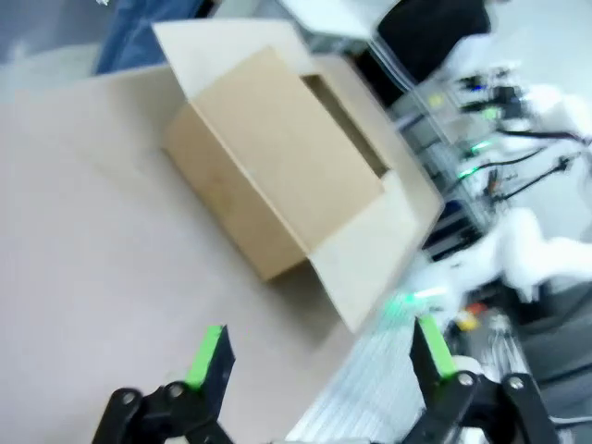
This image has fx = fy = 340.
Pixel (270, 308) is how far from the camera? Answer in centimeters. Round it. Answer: 46 cm.
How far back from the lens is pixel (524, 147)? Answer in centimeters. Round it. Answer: 153 cm.
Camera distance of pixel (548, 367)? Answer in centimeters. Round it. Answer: 239 cm.
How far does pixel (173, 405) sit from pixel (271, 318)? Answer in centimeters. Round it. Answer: 37 cm.
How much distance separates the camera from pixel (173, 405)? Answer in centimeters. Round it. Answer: 9 cm.
